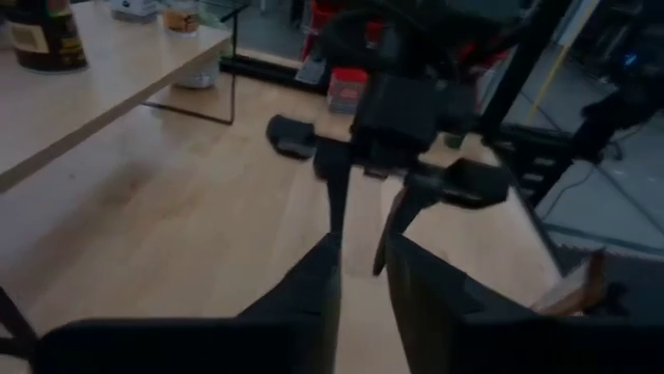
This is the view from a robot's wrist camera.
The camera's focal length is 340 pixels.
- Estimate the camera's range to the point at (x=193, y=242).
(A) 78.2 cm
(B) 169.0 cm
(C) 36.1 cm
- (C)
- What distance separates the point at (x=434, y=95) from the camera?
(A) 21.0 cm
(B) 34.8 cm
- (A)
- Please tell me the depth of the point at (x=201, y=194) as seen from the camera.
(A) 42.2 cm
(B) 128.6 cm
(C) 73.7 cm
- (A)
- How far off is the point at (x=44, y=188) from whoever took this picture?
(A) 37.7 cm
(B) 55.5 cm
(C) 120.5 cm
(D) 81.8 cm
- (A)
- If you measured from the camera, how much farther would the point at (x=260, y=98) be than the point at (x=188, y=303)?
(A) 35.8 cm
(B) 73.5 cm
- (A)
